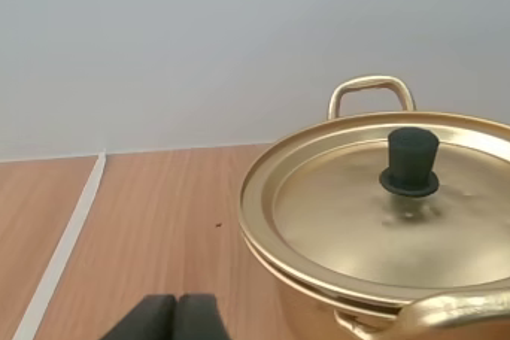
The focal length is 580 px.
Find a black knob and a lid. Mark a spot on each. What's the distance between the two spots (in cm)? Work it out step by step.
Black knob: pixel (409, 176), depth: about 27.0 cm
Lid: pixel (376, 211), depth: about 26.6 cm
Difference across the image: about 2.3 cm
Depth difference = 27.0 - 26.6 = 0.4 cm
Straight-line distance = sqrt(difference across the image^2 + depth difference^2) = sqrt(2.3^2 + 0.4^2) = 2.3 cm
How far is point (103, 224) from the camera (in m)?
0.417
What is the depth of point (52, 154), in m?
0.511
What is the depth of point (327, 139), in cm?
33.8
